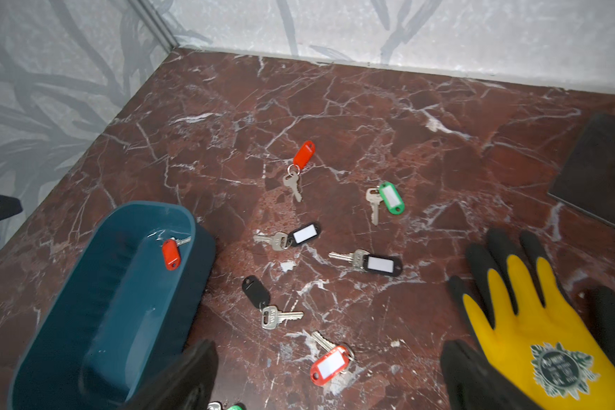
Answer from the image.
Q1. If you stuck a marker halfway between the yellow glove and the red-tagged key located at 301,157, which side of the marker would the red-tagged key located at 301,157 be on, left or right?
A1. Left

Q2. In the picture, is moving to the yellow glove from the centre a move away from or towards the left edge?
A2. Away from

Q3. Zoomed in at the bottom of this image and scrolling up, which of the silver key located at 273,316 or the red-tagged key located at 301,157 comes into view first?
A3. The silver key

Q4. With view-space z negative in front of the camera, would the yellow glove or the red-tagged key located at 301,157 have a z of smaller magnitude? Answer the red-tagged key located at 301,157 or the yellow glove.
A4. The yellow glove

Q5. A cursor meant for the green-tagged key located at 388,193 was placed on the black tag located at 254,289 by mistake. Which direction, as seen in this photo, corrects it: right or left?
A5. Right

